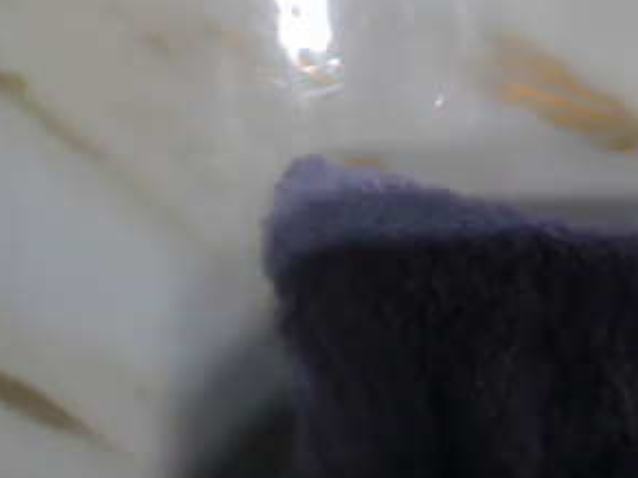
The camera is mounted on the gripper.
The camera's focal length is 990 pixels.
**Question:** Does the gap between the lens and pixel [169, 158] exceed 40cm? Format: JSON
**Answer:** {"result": false}

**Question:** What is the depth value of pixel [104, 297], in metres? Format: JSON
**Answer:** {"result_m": 0.232}

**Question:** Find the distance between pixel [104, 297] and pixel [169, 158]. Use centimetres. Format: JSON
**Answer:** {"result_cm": 3.6}

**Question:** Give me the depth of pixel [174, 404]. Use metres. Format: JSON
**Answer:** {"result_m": 0.235}

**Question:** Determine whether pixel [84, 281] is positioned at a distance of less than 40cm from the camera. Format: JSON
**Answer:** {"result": true}

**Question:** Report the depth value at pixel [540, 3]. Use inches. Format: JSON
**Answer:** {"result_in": 8.8}

